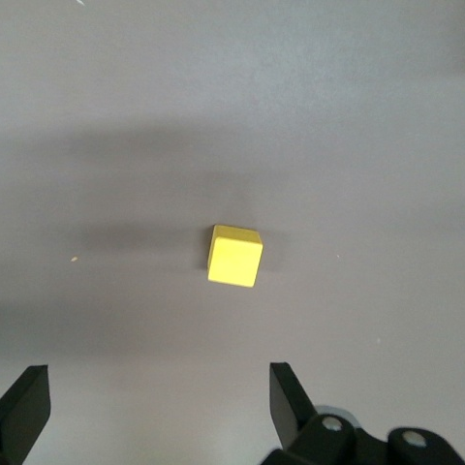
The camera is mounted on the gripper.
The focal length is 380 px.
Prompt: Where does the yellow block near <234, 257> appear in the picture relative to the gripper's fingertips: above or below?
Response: above

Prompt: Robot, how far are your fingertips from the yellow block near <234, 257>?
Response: 24.5 cm

